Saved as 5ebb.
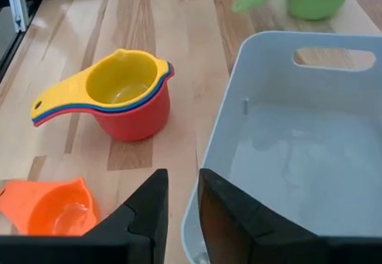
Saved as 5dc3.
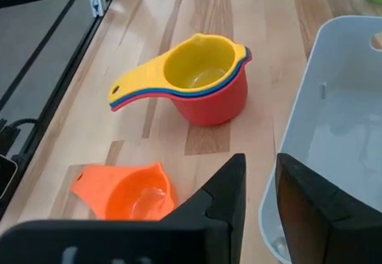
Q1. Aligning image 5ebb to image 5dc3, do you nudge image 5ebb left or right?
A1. right

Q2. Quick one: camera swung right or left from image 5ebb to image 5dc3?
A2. left

